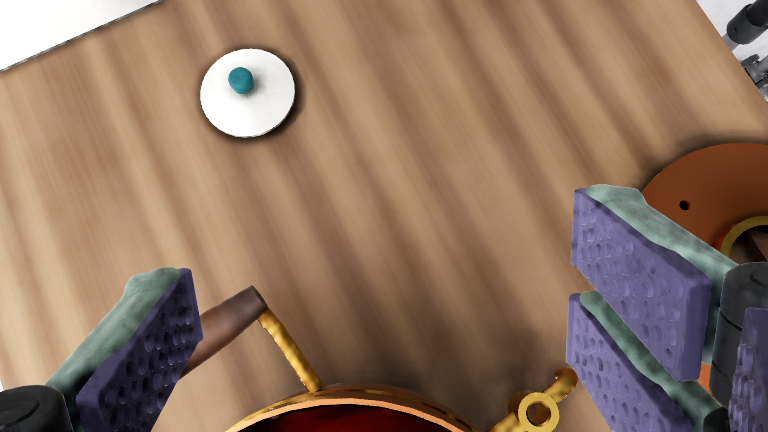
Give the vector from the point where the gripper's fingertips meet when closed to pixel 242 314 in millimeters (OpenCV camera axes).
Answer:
(-65, 24, 144)

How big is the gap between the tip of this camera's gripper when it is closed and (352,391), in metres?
0.15

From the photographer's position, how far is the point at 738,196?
1.395 feet

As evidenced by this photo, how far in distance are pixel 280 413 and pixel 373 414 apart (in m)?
0.17

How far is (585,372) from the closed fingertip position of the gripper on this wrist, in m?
0.05

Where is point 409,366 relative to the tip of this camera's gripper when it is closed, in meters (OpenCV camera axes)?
(0.017, 0.084, 0.290)

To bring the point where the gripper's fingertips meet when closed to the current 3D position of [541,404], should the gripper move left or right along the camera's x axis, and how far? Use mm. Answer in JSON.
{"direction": "right", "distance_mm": 95}

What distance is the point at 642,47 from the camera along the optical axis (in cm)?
47.2

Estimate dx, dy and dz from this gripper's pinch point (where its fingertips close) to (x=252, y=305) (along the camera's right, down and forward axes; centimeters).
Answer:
(-6.1, 2.0, 14.5)

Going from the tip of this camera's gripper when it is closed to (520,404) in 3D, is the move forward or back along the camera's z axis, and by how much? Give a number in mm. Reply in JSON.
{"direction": "forward", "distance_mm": 224}

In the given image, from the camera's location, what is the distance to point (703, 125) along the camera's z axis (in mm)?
456

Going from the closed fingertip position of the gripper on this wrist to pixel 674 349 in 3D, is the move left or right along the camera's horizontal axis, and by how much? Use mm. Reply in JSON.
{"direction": "right", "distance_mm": 45}

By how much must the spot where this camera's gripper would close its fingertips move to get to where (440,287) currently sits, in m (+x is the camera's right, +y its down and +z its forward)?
(0.040, 0.030, 0.302)

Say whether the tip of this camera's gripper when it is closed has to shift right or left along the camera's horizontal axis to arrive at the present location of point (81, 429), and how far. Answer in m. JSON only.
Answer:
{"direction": "left", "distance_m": 0.050}

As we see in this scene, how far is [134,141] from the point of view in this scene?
461 millimetres

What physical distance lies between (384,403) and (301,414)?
0.507 feet

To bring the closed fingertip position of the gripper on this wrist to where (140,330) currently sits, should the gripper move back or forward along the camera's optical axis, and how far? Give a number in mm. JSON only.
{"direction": "back", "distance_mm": 19}

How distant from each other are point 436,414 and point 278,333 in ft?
0.28

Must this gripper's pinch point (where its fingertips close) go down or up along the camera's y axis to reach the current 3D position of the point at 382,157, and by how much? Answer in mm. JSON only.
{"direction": "up", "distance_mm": 66}

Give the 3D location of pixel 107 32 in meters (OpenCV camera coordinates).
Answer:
(-0.223, -0.148, 0.483)
